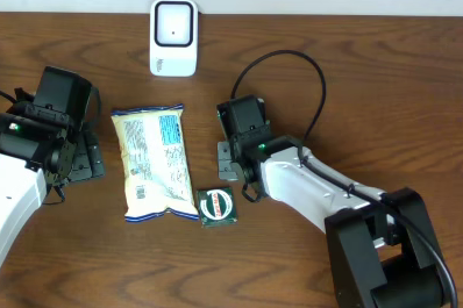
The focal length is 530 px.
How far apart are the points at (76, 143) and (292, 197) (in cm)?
29.0
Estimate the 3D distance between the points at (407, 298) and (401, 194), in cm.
9.9
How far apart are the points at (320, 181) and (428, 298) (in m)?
0.160
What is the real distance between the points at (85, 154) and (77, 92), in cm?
12.2
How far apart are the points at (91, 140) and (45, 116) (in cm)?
15.8
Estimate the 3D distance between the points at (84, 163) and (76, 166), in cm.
1.2
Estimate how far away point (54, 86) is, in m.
0.587
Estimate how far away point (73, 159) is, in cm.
71.1
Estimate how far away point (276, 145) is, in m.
0.698
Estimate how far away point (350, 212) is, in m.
0.513
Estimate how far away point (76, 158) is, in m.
0.712
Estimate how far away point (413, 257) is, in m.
0.521
